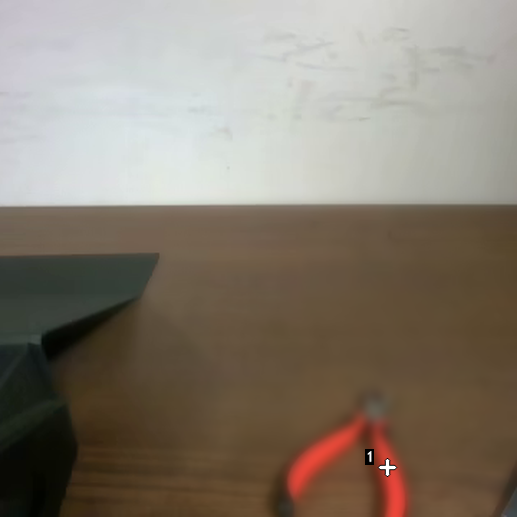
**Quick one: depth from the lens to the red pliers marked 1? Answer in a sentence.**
The photo places the red pliers marked 1 at a depth of 269 millimeters.

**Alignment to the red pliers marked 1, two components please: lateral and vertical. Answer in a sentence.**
Along its own axes, the gripper should go toward the red pliers marked 1 by 52 millimeters to the right and 152 millimeters down.

